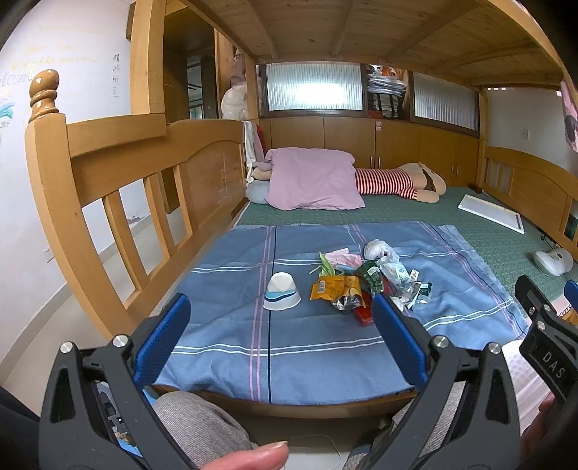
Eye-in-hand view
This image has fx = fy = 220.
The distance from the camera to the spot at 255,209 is 1.131 meters.
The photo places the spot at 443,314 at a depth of 0.414 meters.
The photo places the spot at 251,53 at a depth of 1.135 meters.
